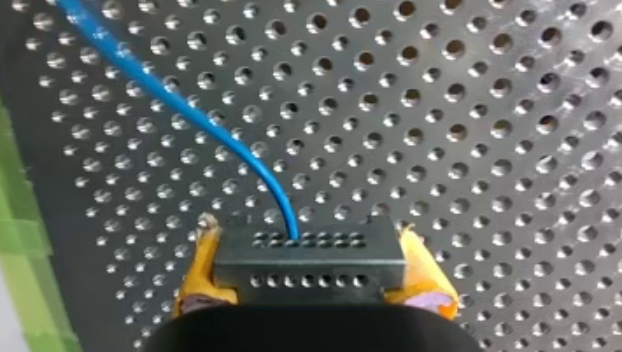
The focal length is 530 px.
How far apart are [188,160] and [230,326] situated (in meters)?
0.219

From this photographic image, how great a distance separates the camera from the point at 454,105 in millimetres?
252

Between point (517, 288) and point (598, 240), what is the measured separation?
4.7cm

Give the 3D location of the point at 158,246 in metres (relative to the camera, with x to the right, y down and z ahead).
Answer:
(-0.092, 0.042, 0.316)

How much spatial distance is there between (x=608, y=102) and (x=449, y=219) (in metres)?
0.091

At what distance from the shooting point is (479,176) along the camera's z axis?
0.867 ft

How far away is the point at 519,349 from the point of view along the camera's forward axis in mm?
305

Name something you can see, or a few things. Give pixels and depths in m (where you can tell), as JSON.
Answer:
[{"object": "connector", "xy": [309, 256], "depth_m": 0.113}, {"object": "blue cable", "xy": [197, 116]}, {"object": "perforated table", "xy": [494, 128], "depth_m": 0.258}]

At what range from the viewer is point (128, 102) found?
27.9 cm

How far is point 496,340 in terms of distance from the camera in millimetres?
305

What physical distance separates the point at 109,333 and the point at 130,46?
0.652 ft

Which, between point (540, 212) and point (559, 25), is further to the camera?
point (540, 212)

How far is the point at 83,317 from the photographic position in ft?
1.159

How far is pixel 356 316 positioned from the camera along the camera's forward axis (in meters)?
0.082

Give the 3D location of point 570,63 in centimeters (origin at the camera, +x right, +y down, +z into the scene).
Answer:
(11.4, -4.9, 23.7)

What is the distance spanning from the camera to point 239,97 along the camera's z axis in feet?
0.877

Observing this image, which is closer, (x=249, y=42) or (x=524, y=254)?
(x=249, y=42)

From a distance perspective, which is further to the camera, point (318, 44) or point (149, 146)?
point (149, 146)
